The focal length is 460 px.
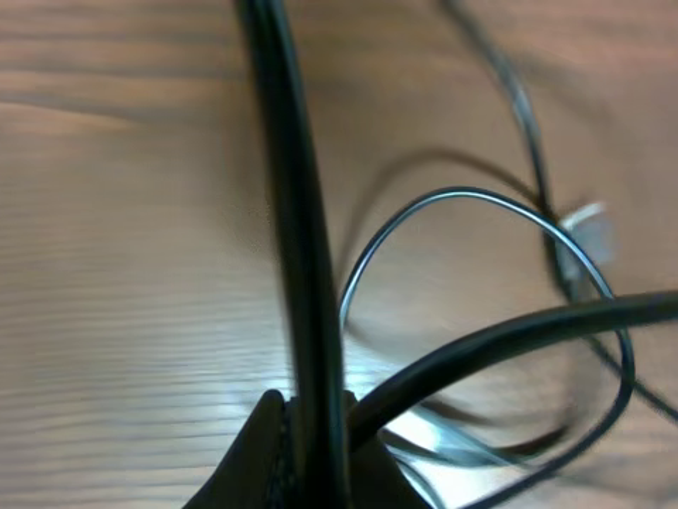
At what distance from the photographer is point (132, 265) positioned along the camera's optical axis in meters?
0.20

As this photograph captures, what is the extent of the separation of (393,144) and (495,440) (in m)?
0.14

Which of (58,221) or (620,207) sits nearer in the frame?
(58,221)

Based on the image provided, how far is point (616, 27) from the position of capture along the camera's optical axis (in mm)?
212

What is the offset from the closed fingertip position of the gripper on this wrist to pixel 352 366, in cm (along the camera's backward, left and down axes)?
(-11.6, -1.3, 1.7)

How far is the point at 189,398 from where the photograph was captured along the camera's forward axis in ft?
0.67

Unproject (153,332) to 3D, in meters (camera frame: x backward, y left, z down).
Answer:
(-0.202, 0.084, 0.036)

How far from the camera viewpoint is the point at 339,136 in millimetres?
204

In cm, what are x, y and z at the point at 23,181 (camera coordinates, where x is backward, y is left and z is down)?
(-19.4, 14.1, -3.2)

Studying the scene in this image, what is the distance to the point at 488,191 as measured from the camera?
0.21 m

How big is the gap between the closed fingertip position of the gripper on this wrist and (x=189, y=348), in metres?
0.12

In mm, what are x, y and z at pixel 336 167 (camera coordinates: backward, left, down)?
(-205, 1, -39)

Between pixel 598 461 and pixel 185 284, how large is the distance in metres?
0.21

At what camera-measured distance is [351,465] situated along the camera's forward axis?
0.212 feet

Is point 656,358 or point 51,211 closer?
point 51,211

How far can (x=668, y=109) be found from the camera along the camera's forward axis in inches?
8.48

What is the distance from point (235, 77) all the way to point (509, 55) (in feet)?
0.40

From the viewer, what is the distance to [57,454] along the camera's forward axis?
0.662ft

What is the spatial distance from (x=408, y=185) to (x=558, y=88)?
80 millimetres

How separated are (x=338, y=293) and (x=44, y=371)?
0.454 feet

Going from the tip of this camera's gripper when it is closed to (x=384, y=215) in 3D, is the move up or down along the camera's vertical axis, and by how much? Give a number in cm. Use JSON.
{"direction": "up", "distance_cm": 5.1}

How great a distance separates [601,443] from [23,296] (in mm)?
275

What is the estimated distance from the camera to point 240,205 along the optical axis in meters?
0.20

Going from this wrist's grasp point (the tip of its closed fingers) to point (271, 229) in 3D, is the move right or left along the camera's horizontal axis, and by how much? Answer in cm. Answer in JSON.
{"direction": "left", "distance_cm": 2.3}

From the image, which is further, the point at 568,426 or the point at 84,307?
the point at 568,426
